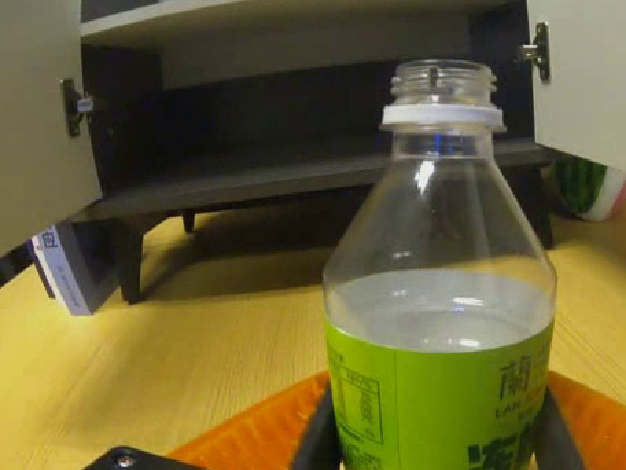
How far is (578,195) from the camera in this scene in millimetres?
432

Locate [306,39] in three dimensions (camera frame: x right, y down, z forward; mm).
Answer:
(-23, -298, 546)

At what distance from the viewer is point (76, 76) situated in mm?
345

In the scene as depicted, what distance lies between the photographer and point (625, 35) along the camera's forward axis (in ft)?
0.64

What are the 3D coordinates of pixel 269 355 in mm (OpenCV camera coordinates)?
(-39, 108, 342)

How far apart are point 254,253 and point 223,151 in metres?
0.16

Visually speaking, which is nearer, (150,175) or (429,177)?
(429,177)

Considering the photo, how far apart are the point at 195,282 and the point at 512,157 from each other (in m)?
0.36

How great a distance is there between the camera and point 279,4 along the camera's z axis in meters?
0.36

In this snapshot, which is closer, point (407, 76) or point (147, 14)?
point (407, 76)

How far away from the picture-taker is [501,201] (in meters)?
0.10

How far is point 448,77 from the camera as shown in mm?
93

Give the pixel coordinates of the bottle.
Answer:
[441,355]

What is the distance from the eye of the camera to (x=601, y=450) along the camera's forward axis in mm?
76

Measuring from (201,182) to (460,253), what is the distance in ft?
1.16

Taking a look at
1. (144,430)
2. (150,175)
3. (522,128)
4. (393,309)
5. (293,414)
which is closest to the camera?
(393,309)

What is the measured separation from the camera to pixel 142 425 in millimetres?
276

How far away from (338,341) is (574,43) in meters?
0.31
